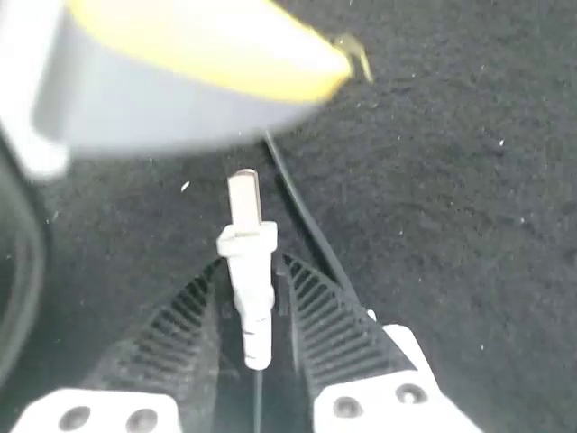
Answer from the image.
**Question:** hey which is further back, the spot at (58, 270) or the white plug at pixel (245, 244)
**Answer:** The spot at (58, 270)

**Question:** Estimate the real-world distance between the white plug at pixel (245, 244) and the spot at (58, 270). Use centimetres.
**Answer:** About 7.8 cm

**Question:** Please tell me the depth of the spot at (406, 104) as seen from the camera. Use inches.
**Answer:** About 6.7 in

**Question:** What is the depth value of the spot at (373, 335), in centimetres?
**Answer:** About 9.2 cm

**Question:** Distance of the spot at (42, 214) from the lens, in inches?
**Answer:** About 5.8 in

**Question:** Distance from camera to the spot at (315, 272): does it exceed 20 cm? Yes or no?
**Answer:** No

